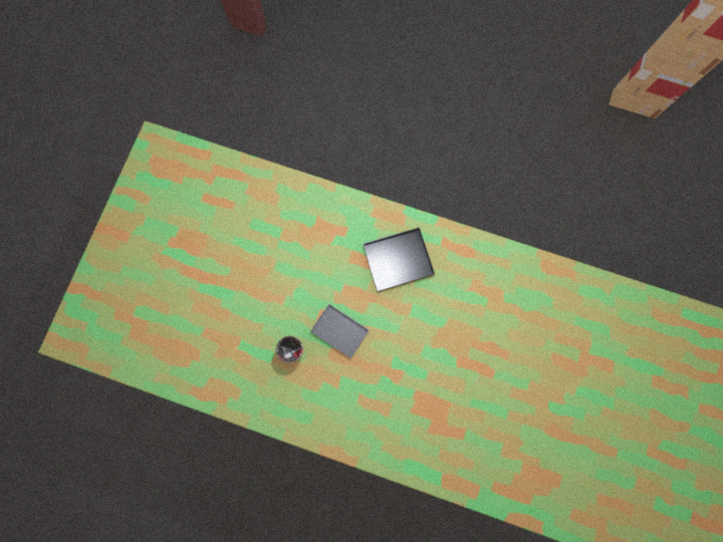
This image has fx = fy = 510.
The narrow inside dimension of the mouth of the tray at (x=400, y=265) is 112 mm.
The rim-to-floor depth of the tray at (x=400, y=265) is 16 mm.
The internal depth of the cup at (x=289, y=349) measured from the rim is 55 mm.
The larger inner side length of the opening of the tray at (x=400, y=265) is 133 mm.
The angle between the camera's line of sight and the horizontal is 79 degrees.
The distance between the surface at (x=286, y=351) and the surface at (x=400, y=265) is 327 mm.
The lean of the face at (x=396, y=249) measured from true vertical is 90 degrees.
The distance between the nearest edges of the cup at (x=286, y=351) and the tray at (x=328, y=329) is 32 mm.
